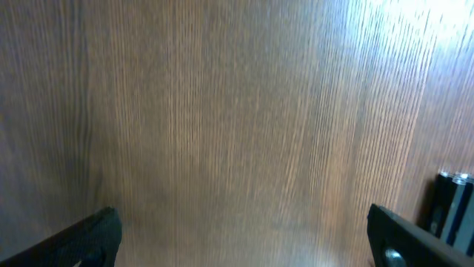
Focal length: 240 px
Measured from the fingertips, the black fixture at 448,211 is 22.5 cm away.
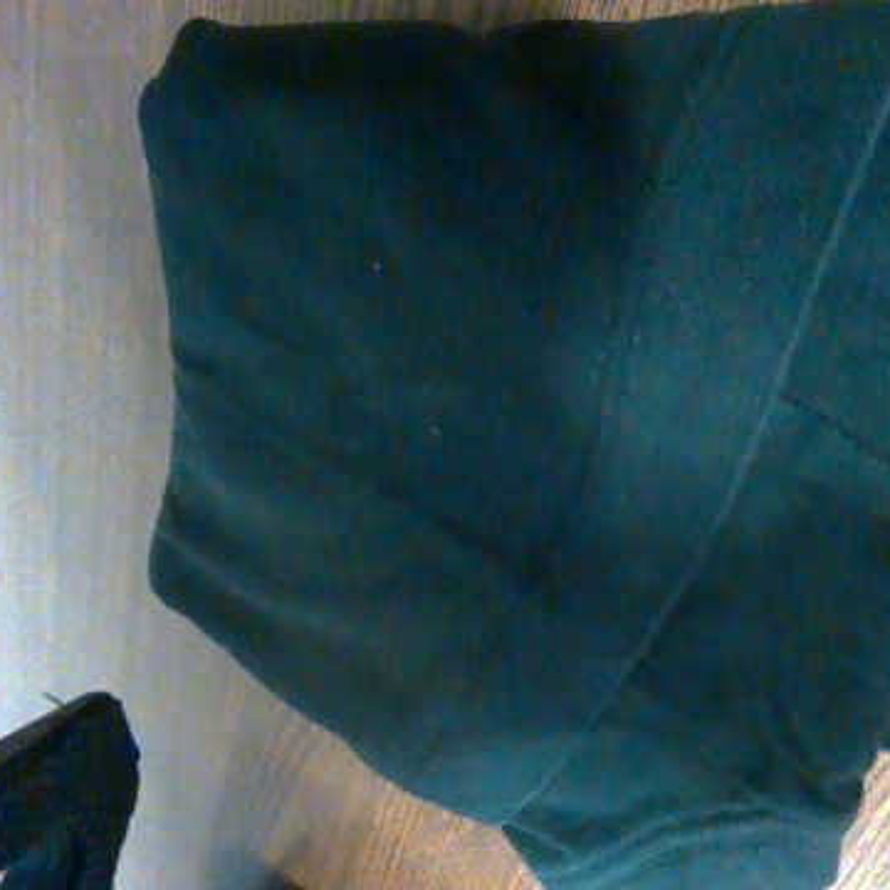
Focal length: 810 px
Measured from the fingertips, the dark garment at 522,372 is 6.5 cm away.
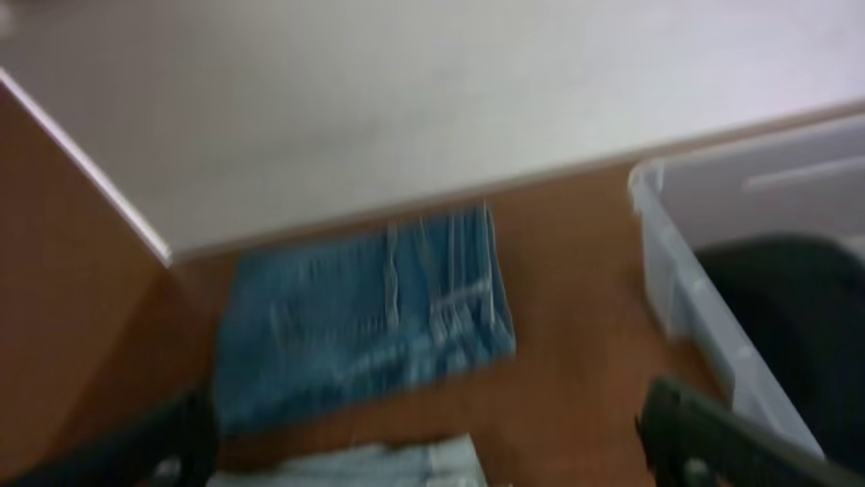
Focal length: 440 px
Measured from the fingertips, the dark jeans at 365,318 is 35.4 cm away.
